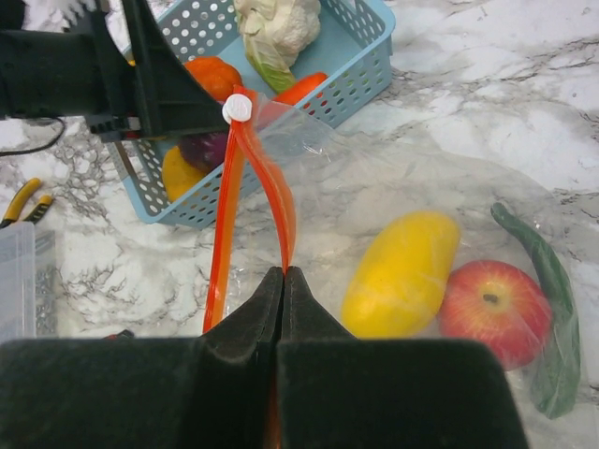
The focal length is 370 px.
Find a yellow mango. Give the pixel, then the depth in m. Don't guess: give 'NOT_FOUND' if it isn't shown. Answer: x=401, y=273, 0.25m
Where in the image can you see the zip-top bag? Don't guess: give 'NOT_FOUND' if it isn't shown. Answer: x=374, y=178
